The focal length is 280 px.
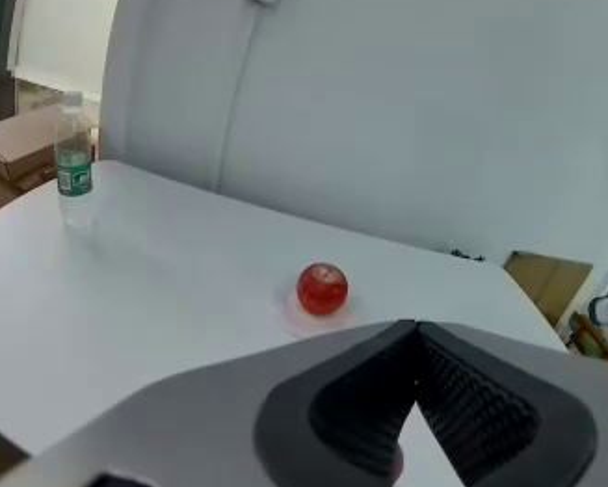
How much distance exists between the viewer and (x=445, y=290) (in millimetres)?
557

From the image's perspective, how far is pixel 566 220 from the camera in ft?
2.514

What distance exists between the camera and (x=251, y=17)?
1.775 feet

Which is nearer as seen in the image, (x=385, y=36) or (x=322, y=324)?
(x=322, y=324)

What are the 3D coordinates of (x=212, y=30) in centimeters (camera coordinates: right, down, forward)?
(-24.4, -45.9, 55.9)

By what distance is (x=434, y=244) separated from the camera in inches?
32.89

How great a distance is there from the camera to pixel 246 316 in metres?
0.441

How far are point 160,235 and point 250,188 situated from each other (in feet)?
0.945

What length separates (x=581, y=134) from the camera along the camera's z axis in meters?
0.577

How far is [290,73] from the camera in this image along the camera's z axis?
604 mm

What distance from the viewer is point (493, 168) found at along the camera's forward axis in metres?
0.681

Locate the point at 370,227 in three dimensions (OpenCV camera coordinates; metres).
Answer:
(0.190, -0.044, 0.809)

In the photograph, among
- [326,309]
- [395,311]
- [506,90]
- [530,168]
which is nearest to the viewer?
[326,309]

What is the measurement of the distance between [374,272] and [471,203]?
440mm

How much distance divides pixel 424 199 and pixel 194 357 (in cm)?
67.2

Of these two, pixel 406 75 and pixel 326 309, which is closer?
pixel 326 309

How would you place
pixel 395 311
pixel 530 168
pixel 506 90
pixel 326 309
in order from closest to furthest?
1. pixel 326 309
2. pixel 395 311
3. pixel 506 90
4. pixel 530 168

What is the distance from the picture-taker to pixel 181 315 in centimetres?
42.0

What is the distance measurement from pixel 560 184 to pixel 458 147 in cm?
47.4

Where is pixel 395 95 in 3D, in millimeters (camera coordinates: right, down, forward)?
(204, -364, 604)

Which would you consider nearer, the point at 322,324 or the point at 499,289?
the point at 322,324

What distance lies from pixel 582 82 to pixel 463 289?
0.783 meters

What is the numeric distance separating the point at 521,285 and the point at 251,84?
3.951 feet
